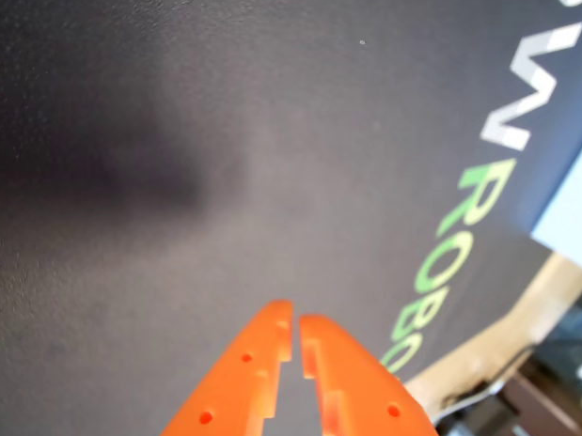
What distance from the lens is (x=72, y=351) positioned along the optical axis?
0.128 m

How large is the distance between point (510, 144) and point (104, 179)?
37.2cm

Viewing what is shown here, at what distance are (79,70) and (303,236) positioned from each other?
145 millimetres

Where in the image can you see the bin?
[569,225]

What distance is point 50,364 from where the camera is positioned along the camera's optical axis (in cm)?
12.5

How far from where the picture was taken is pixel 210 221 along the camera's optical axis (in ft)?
0.437

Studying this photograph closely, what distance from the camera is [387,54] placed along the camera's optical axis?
143mm

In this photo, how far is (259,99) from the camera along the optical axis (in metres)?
0.117

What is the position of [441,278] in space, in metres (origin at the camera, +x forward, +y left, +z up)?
(0.339, -0.216, -0.087)

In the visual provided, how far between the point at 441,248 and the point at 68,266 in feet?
1.157

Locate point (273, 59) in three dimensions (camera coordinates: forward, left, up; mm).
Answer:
(113, 9, 78)

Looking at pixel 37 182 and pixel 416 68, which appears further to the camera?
pixel 416 68

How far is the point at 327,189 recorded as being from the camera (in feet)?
0.545

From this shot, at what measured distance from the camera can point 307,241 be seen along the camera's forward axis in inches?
7.05

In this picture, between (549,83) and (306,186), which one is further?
(549,83)

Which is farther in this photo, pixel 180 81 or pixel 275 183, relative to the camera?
pixel 275 183

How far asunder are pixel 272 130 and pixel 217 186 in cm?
4.4

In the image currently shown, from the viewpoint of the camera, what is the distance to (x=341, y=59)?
0.425 feet
